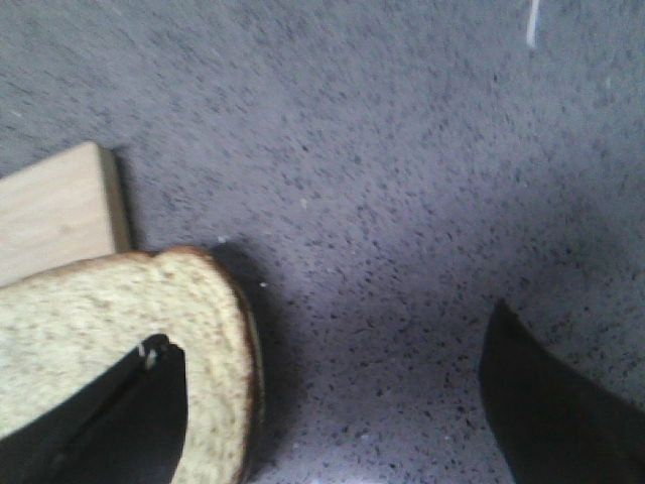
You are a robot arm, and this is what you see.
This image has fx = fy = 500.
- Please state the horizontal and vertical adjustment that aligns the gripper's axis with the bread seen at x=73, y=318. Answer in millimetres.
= 106 to the left, then 36 down
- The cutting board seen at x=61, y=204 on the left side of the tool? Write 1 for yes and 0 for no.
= 1
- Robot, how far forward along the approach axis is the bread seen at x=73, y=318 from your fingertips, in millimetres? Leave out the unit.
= 84
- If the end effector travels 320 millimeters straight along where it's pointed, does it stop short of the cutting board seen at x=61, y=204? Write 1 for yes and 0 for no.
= 0
